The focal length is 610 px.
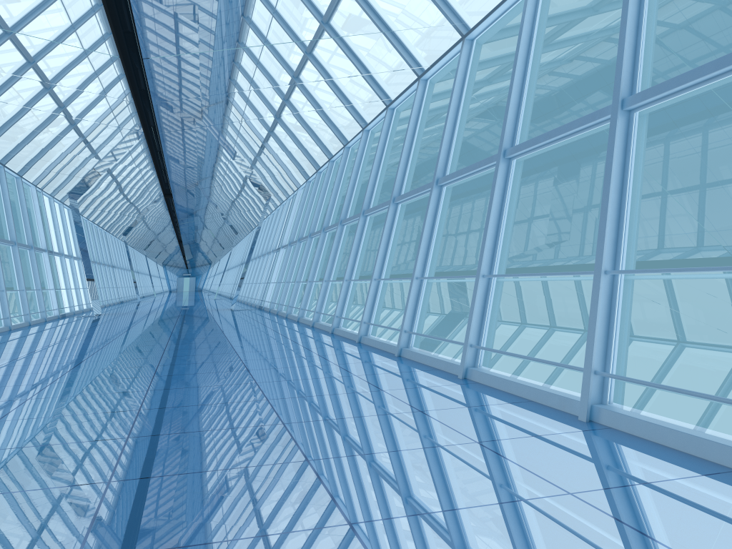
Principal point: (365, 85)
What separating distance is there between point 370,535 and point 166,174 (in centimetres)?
1435

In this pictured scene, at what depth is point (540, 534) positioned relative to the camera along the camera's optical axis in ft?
7.48

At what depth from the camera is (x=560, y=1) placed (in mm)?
48794

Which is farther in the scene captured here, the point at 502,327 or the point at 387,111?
the point at 502,327

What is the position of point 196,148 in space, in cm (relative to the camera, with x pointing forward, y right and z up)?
(1281, -359, -132)

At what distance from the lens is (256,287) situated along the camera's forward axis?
23.0 meters

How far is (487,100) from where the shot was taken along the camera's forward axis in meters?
40.0

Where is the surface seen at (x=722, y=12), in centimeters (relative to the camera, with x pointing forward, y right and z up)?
(5212, 3069, 632)

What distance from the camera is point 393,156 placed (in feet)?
101

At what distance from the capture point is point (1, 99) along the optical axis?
1021 cm

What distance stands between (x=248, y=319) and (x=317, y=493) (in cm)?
1457

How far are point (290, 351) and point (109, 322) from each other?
11180 millimetres

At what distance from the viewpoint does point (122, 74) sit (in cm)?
787

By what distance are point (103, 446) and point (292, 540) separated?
203 cm

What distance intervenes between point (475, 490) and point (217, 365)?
5.29m

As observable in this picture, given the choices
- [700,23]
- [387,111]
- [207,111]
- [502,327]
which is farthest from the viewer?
[700,23]

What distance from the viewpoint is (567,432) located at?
12.2 ft

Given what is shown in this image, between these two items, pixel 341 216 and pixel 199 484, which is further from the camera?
pixel 341 216

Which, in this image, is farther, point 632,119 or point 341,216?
point 341,216

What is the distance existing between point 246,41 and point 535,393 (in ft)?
16.2

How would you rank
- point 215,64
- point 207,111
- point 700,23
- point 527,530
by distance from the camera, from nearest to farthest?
point 527,530, point 215,64, point 207,111, point 700,23

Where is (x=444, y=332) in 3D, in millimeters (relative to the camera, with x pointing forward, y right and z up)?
(28149, 3674, -11448)

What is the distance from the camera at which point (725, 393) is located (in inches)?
1656
